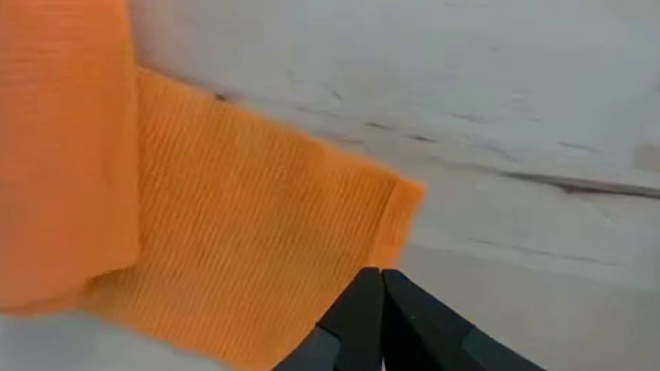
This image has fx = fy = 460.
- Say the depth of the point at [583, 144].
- around 0.162 meters
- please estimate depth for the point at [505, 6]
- around 0.157 meters
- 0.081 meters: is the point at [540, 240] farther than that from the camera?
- yes
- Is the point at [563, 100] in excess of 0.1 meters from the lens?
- yes
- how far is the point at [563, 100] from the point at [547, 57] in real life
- around 0.016 meters
